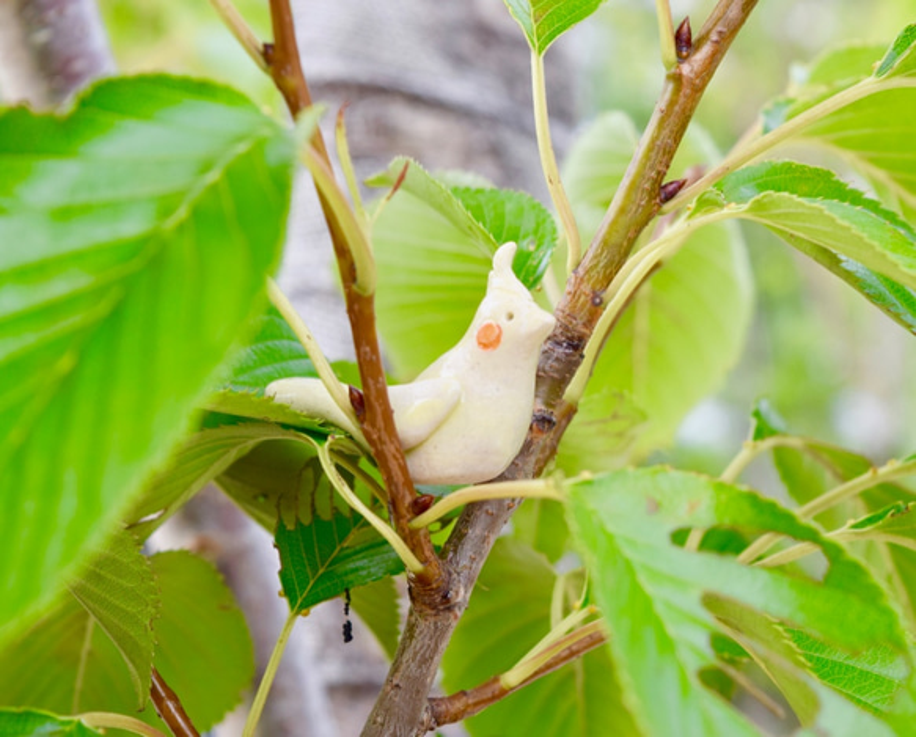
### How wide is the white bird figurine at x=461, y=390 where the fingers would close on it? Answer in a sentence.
The estimated width of the white bird figurine at x=461, y=390 is 2.0 centimeters.

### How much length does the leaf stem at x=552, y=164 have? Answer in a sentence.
The real-world length of the leaf stem at x=552, y=164 comes to approximately 3.6 centimeters.

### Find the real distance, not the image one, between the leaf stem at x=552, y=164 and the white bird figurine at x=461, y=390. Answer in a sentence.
The actual distance between the leaf stem at x=552, y=164 and the white bird figurine at x=461, y=390 is close to 4.1 centimeters.

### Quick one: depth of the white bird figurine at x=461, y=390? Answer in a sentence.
The depth of the white bird figurine at x=461, y=390 is 21.9 centimeters.

